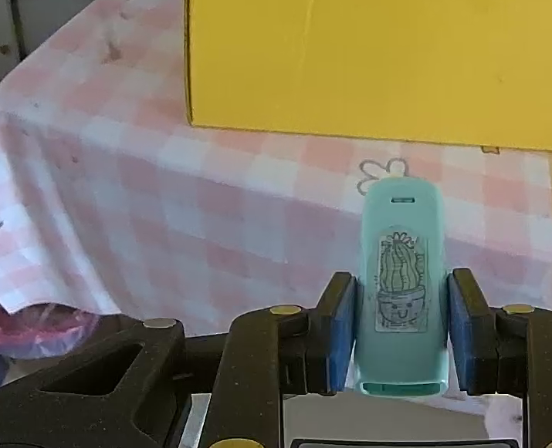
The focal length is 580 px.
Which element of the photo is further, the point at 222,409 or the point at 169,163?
the point at 169,163

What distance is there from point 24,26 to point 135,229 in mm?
1010

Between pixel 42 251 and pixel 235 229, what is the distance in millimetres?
204

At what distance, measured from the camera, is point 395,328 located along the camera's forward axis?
0.422 feet

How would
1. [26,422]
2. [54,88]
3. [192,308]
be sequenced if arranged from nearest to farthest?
[26,422]
[54,88]
[192,308]

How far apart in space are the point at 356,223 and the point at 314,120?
6.7cm

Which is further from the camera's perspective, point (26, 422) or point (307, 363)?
point (307, 363)

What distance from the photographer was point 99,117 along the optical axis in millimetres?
336

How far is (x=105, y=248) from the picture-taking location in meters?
0.402

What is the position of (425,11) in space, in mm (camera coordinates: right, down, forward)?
(72, -106, 267)

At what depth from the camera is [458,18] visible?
0.269 meters

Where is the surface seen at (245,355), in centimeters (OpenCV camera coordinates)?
(-0.5, 2.0, 8.9)

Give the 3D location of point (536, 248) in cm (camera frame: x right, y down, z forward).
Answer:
(13.7, 1.6, 28.5)

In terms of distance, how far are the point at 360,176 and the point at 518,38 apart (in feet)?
0.377

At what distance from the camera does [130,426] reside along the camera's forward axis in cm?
7.1

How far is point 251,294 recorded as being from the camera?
0.374m

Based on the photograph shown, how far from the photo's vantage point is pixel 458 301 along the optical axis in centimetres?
11.5

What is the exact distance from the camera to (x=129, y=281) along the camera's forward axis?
1.397 ft

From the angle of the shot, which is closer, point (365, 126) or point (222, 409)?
point (222, 409)

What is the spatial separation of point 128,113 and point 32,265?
194 mm

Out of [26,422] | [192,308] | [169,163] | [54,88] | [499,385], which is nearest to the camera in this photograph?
[26,422]

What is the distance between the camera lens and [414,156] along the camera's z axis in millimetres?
328

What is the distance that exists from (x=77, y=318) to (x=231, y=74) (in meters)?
0.527
